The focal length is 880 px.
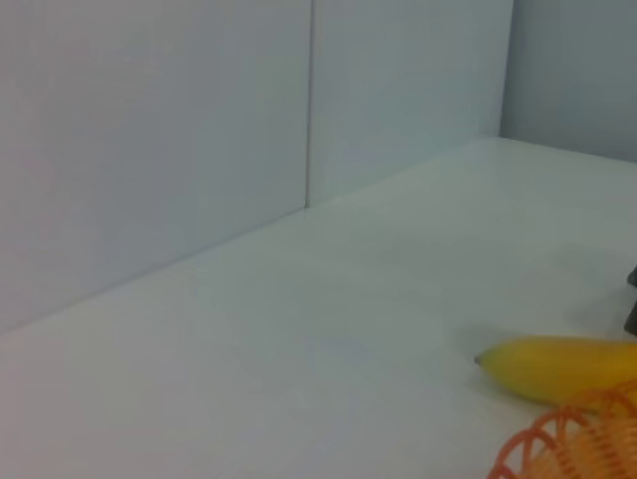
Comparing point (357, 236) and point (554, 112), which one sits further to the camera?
point (554, 112)

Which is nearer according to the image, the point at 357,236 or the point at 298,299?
the point at 298,299

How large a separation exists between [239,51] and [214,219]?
0.404 feet

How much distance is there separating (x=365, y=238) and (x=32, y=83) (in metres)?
0.288

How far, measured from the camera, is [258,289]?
595mm

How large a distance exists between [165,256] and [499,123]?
538mm

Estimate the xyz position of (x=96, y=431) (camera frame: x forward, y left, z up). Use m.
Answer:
(0.434, 0.107, -0.093)

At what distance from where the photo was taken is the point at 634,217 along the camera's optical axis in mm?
758

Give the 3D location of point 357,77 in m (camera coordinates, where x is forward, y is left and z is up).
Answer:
(0.756, -0.033, 0.139)

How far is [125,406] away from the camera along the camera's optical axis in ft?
1.492

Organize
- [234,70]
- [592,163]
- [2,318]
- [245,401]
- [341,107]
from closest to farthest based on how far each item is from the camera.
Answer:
[245,401] < [2,318] < [234,70] < [341,107] < [592,163]

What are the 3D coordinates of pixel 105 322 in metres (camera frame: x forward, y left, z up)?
(0.542, 0.129, -0.050)

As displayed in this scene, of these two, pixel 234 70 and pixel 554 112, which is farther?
pixel 554 112

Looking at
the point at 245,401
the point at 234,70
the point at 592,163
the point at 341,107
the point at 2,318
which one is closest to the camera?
the point at 245,401

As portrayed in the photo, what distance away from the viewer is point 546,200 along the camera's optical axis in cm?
79.8

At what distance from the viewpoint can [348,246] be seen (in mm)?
672

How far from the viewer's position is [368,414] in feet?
1.489

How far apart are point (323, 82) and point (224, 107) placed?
0.119 meters

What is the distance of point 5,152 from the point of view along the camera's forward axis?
1.621ft

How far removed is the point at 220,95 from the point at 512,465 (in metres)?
0.333

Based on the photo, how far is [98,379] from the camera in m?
0.479

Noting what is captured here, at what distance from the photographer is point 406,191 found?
0.808 meters

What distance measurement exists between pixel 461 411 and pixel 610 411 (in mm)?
91
